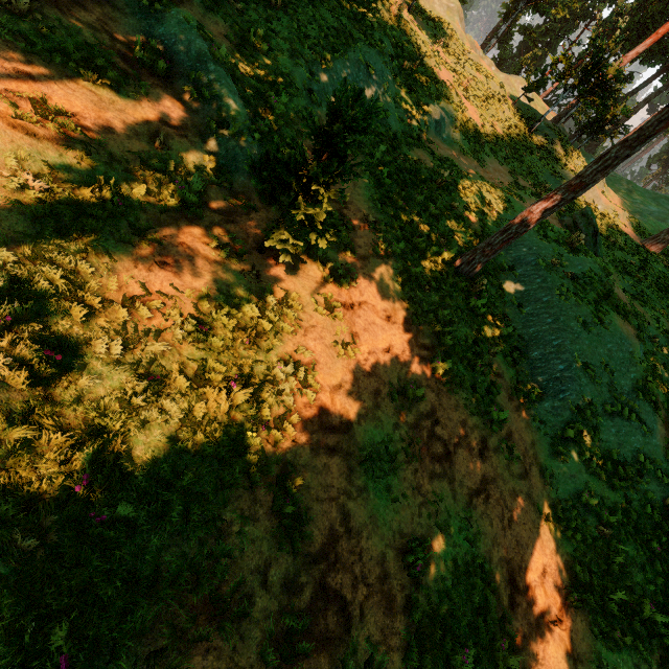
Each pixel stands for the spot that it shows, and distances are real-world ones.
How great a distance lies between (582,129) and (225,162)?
141 feet

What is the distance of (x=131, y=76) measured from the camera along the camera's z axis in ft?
23.0

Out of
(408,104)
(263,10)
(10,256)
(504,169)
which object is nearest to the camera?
(10,256)

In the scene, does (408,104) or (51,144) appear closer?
(51,144)

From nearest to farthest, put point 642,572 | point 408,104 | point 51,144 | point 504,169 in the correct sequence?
1. point 51,144
2. point 642,572
3. point 408,104
4. point 504,169

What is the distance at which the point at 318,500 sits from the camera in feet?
18.1

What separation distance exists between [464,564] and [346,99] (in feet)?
28.2

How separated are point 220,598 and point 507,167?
25834mm

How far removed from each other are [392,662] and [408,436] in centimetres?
364

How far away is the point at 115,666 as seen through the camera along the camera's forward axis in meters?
3.31

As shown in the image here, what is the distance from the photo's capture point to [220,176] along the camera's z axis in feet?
24.5

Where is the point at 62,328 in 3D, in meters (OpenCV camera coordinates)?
(-3.56, -0.08, 4.37)

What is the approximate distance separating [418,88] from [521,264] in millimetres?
10381

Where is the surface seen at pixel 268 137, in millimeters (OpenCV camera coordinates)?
(-1840, -5463, 9273)

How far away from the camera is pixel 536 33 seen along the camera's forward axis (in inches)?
1932

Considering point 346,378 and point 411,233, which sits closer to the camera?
point 346,378

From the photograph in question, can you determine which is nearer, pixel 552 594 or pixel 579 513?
pixel 552 594

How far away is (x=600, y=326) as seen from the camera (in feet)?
39.9

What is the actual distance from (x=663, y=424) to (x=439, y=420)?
9.91 m

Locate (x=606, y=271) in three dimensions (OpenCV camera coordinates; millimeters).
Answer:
(11473, -2665, 14094)

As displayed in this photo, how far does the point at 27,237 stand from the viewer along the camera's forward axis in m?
4.43

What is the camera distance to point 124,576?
3598mm

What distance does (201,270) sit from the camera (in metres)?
6.19
